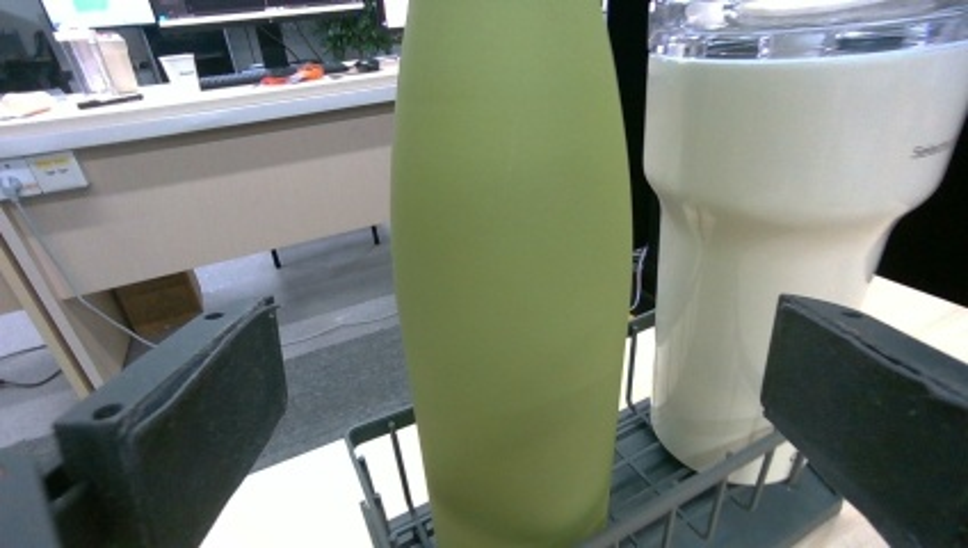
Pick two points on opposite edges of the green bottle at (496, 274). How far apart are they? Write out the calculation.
Physical span ~ 5.9 cm
Endpoints: (396, 274), (631, 274)
Apparent span = 631 - 396 = 235 px
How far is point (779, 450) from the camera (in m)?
0.22
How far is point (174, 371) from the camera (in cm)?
6.3
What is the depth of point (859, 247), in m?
0.17
